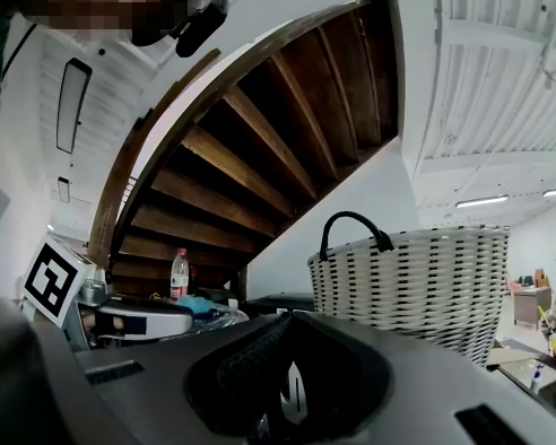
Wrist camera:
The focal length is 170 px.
Query: Is the camera more than 8 feet away from the surface at (293, 296)?
1. Yes
2. No
Result: 2.
Query: Say how much deeper the surface at (220, 282) sits than the surface at (320, 106).
1. 0.9 feet
2. 3.0 feet
3. 1.3 feet
4. 2.0 feet
Result: 2.
Query: Estimate how far from the lens the surface at (231, 84) is.
1. 2.0 feet
2. 9.5 feet
3. 4.4 feet
Result: 1.
Query: The surface at (249, 259) or the surface at (255, 188), which one's closer?
1. the surface at (255, 188)
2. the surface at (249, 259)
Result: 1.
Query: If I'm looking through this camera, how far away is the surface at (333, 199)?
1. 3.0 feet
2. 5.2 feet
Result: 2.
Query: how far apart the surface at (249, 259) and the surface at (320, 106)
1. 5.3 feet
2. 3.4 feet
Result: 1.
Query: What is the Euclidean distance between the surface at (333, 199) and the surface at (231, 84)?
1. 11.3 feet
2. 2.6 feet
3. 6.9 feet
4. 4.2 feet
Result: 4.
Query: Find the real distance, not the image one, between the surface at (293, 296) and the surface at (255, 188).
1. 0.4 feet
2. 1.4 feet
3. 2.6 feet
4. 0.7 feet
Result: 3.
